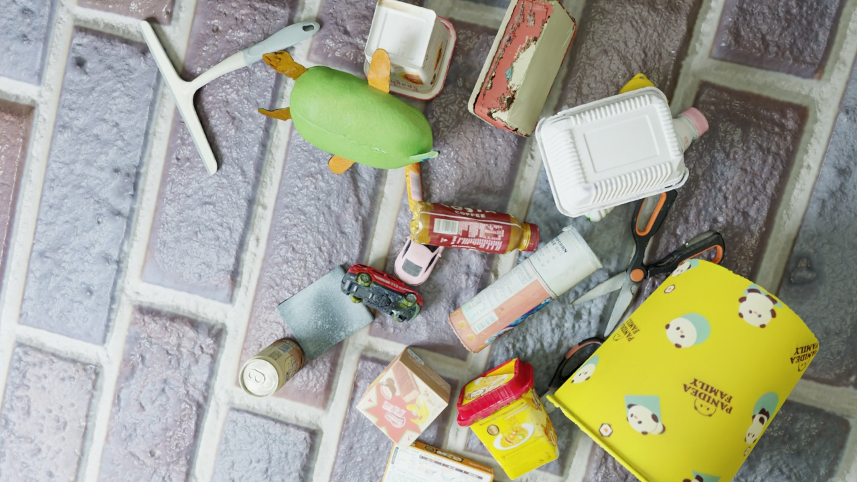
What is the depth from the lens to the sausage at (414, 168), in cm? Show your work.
Opposite edges: (412, 101), (415, 206)
Actual size across the line of sight ≈ 14.9 cm
Size in the image = sqrt((415 - 412)^2 + (206 - 101)^2) = 105 px
Focal length ≈ 610 px
Depth = focal length * actual size / size in the image = 610 * 14.9 / 105 = 86.6 cm
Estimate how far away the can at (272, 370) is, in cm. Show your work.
Opposite edges: (242, 388), (301, 348)
Actual size across the line of sight ≈ 10.1 cm
Size in the image = sqrt((301 - 242)^2 + (388 - 348)^2) = 71 px
Depth = focal length * actual size / size in the image = 610 * 10.1 / 71 = 86.8 cm
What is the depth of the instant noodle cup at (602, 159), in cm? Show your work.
Opposite edges: (545, 170), (676, 132)
Actual size across the line of sight ≈ 17.1 cm
Size in the image = sqrt((676 - 545)^2 + (170 - 132)^2) = 136 px
Depth = focal length * actual size / size in the image = 610 * 17.1 / 136 = 76.7 cm
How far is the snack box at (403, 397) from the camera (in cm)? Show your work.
Opposite edges: (432, 369), (378, 428)
Actual size across the line of sight ≈ 11.5 cm
Size in the image = sqrt((432 - 378)^2 + (428 - 369)^2) = 80 px
Depth = focal length * actual size / size in the image = 610 * 11.5 / 80 = 87.7 cm
